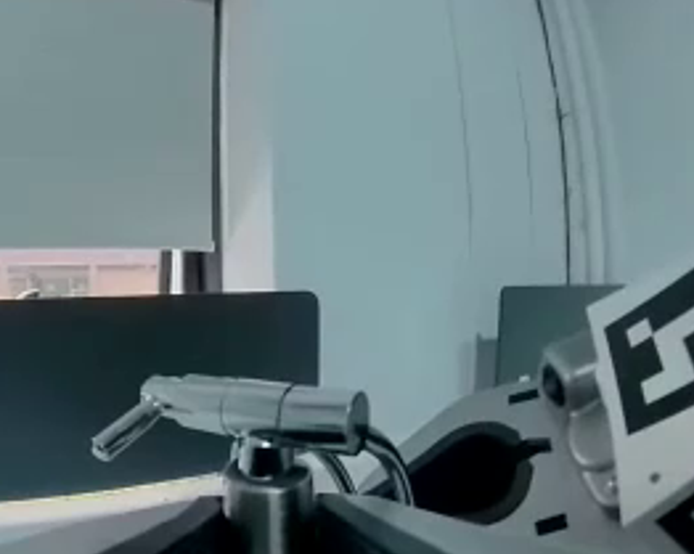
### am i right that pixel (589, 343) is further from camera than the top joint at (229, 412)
yes

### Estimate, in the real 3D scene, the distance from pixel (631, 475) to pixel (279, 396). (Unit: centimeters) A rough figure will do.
11 cm

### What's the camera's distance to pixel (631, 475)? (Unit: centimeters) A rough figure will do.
10 cm

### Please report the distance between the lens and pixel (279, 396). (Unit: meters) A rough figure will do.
0.09 m

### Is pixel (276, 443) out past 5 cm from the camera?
yes

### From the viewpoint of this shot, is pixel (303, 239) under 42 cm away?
no

